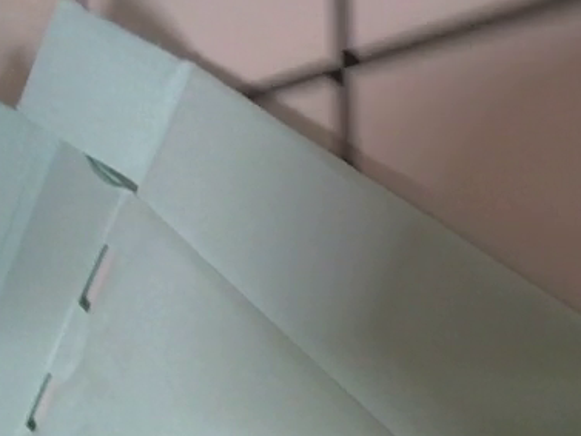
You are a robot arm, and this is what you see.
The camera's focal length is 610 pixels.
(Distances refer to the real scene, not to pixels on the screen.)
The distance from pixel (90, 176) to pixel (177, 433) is 7.8 cm.
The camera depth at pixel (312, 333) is 12.7 cm.
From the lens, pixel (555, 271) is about 9.9 cm away.
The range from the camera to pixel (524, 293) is 10.0 cm.
